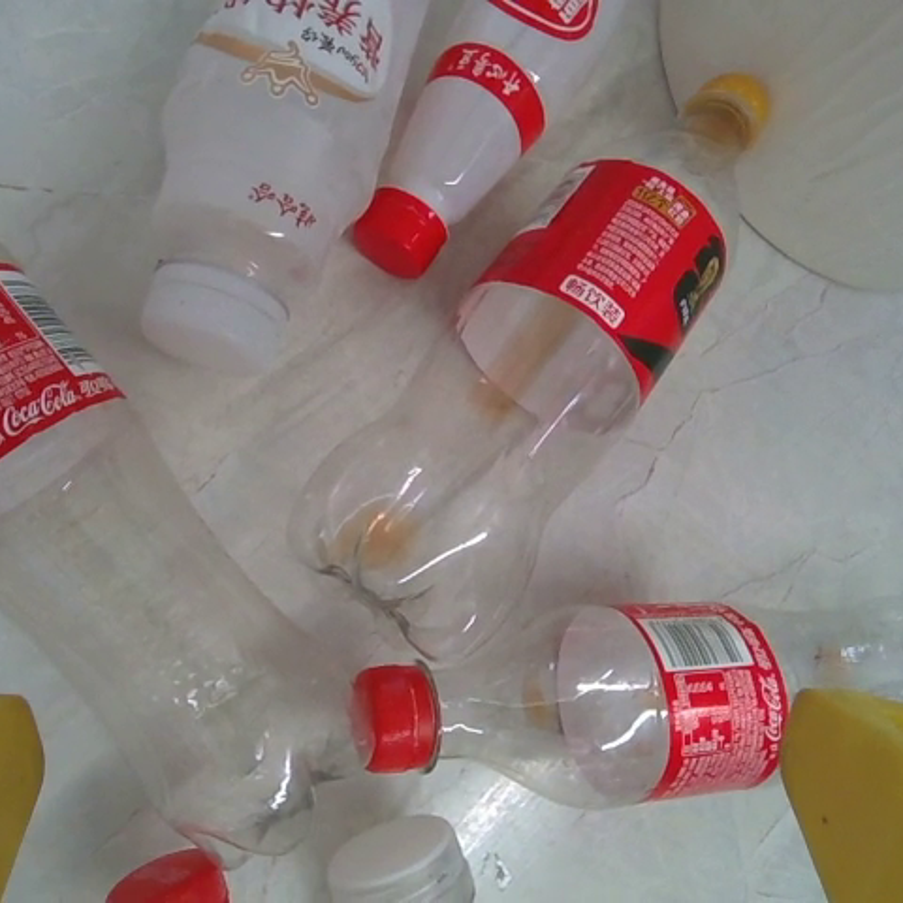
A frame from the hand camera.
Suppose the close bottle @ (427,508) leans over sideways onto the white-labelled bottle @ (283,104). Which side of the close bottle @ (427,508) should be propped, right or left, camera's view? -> Left
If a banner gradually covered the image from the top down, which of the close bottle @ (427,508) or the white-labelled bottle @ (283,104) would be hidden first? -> The white-labelled bottle
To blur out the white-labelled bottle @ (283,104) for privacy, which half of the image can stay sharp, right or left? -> Right
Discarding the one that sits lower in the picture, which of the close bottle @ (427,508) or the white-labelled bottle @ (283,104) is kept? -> The white-labelled bottle
